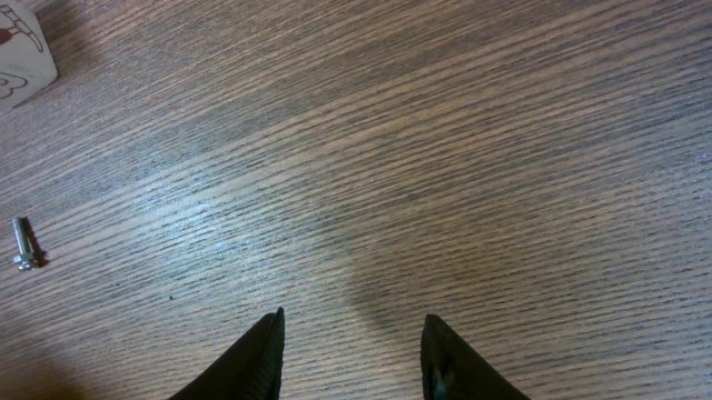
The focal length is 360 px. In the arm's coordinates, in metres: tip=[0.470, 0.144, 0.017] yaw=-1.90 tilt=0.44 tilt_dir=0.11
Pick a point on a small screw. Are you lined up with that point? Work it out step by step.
Small screw: at (26, 260)
Going straight down, the gripper lands at: (367, 301)
Error right in the image ≈ -0.144 m
Error up in the image ≈ 0.006 m
Image right, in the arm's axes = (cos(yaw), sin(yaw)) = (cos(-1.90), sin(-1.90)) = (-0.323, -0.946)
Image up, in the arm's axes = (-sin(yaw), cos(yaw)) = (0.946, -0.323)
Move = error right × image right + error up × image up = -0.144 × (-0.323, -0.946) + 0.006 × (0.946, -0.323) = (0.052, 0.134) m
Goal = tip + move = (0.470, 0.144) + (0.052, 0.134) = (0.522, 0.278) m
Length of the move = √(0.052² + 0.134²) = 0.144 m
Lined up (within 0.02 m)? 0.144 ≥ 0.02, so no
